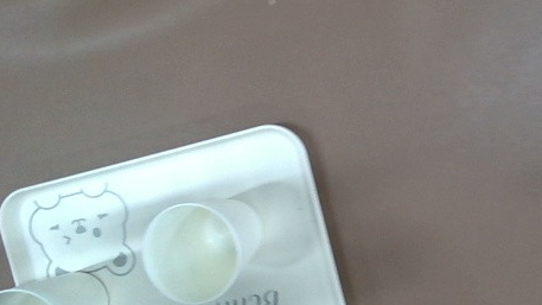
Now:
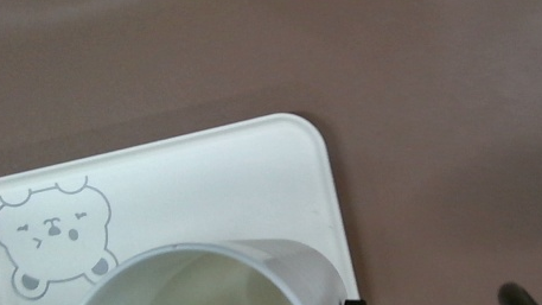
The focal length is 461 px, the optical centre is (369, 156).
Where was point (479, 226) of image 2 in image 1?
[441, 217]
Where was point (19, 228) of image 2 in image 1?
[51, 228]
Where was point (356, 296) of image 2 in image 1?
[336, 280]
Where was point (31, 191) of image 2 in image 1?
[60, 196]
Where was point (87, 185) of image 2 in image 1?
[107, 190]
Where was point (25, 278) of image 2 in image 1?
[58, 270]
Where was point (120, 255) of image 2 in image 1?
[136, 250]
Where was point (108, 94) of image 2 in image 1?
[122, 112]
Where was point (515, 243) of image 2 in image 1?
[472, 232]
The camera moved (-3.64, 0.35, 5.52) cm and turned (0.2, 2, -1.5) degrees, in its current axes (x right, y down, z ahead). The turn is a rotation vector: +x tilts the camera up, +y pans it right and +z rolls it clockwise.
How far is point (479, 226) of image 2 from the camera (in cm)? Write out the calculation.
In image 1: (441, 217)
Lens distortion: small
Without the rotation = (441, 217) rotated by (-0.2, -2, 1.5) degrees = (423, 220)
Shift in x = 423 - 479 = -56 px
Pixels from centre = 423 - 369 = 54 px
Depth = (focal length * move right - pixels from centre * move ahead) / shift = (461 * (-3.64) - 54 * 5.52) / (-56) = (-1678.04 - 298.08) / (-56) = -1976.12 / (-56) = 35.3 cm
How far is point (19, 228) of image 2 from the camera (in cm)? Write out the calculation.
In image 1: (51, 228)
Lens distortion: small
Without the rotation = (51, 228) rotated by (-0.2, -2, 1.5) degrees = (25, 223)
Shift in x = 25 - 19 = 6 px, too small to triangulate
Depth ~ 37.3 cm
